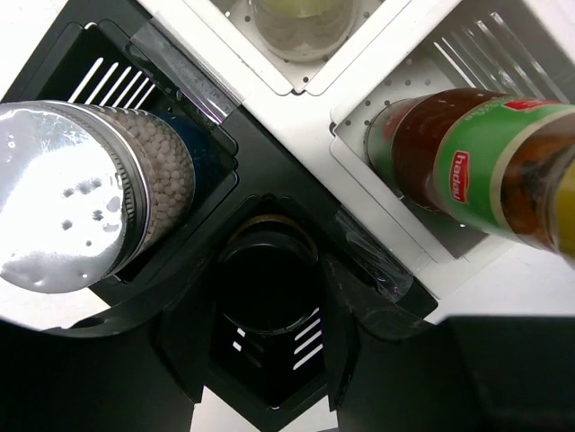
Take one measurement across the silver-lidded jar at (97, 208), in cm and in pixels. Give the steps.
Physical size ≈ 5.4 cm
Opposite edges: (97, 107), (97, 281)
Apparent size = 281 - 107 = 174 px
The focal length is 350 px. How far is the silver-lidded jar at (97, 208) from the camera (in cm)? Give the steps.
Distance from the camera = focal length * physical size / apparent size = 350 * 5.4 / 174 = 10.9 cm
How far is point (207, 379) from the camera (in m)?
0.167
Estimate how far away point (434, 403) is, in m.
0.042
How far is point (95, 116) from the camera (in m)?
0.104
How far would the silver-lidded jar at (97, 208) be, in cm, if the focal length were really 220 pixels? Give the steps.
Distance from the camera = focal length * physical size / apparent size = 220 * 5.4 / 174 = 6.8 cm
